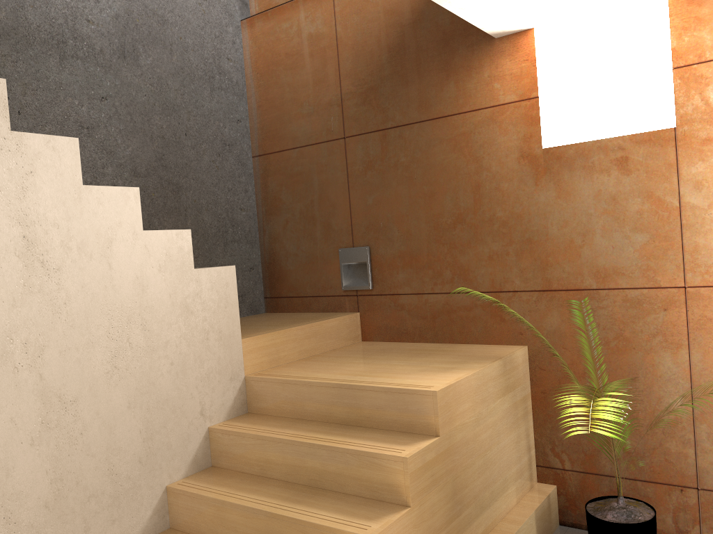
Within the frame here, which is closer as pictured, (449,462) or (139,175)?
(449,462)

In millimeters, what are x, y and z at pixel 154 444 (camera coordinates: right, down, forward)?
(-840, 739, 2565)

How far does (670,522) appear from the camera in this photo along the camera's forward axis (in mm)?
2866

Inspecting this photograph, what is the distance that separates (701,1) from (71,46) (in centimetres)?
301

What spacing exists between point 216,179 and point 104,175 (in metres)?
0.79

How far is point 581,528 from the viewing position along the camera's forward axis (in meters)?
3.11

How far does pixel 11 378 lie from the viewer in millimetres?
2115

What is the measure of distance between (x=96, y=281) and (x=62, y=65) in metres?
1.43

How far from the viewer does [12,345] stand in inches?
83.7

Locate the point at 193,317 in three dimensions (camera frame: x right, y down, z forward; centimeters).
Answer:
(-73, 23, 276)

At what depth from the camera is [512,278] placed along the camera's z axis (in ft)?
10.6

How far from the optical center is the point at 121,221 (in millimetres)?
2489

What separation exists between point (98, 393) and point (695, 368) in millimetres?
2540

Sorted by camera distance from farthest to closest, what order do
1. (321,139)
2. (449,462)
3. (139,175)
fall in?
(321,139)
(139,175)
(449,462)

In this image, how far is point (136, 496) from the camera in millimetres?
2487

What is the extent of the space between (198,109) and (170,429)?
2097mm

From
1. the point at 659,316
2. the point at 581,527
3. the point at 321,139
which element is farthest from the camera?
the point at 321,139

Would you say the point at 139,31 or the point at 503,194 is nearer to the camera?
the point at 503,194

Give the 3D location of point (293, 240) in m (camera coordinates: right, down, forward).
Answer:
(-0.42, -0.17, 4.08)

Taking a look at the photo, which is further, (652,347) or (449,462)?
(652,347)

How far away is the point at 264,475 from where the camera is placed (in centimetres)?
262

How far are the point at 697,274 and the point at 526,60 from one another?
1.31 meters

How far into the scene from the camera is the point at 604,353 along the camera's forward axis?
2.98 metres
